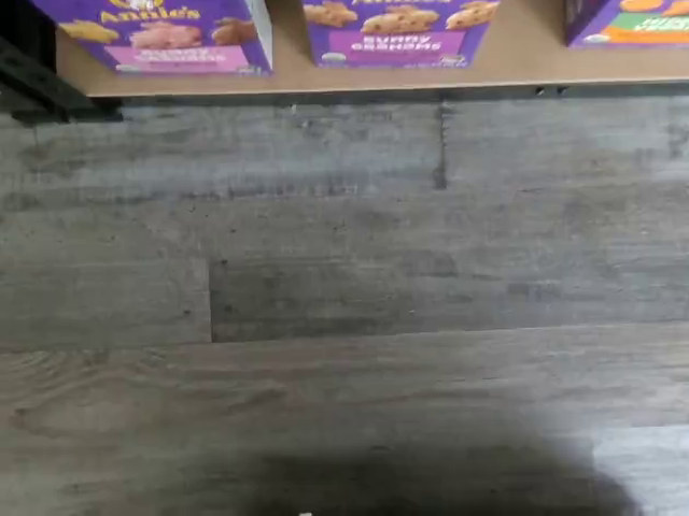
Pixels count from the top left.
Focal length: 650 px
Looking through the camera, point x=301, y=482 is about 0.635 metres away.
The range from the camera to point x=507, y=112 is 0.650 metres.
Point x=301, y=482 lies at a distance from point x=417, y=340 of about 0.178 metres.
